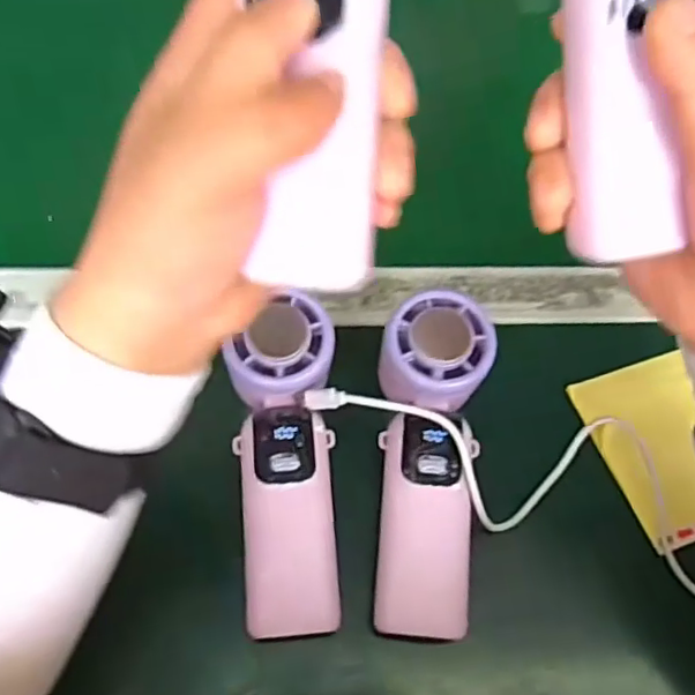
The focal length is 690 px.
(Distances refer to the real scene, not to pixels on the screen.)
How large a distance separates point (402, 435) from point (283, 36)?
0.211 meters

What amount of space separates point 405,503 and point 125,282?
0.184 metres

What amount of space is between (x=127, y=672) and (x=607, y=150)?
0.310m

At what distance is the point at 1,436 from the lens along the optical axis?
0.222 m

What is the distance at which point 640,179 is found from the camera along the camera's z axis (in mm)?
215

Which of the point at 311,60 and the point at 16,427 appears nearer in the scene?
the point at 311,60

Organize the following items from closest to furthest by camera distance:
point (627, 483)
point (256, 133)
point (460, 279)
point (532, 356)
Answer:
point (256, 133)
point (627, 483)
point (460, 279)
point (532, 356)

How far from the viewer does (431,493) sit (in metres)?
0.332

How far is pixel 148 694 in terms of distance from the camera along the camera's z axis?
1.104 ft

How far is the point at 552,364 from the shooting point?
47.2 centimetres

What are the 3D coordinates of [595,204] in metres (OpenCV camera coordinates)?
(0.079, -0.045, 0.219)

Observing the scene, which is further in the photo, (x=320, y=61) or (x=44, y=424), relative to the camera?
(x=44, y=424)

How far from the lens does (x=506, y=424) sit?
1.571 ft

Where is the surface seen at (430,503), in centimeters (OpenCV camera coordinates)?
(4.0, 7.5, 33.1)

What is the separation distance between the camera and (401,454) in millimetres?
337

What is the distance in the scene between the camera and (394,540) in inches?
12.96

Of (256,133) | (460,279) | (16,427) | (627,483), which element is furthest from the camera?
(460,279)

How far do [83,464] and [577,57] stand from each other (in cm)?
20.2

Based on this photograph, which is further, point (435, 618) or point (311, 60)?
point (435, 618)

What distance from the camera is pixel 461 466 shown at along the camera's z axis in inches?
13.16

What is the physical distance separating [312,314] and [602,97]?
0.183m

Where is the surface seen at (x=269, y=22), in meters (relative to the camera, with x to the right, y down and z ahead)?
(-0.019, -0.081, 0.172)

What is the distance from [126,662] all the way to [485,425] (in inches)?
10.59
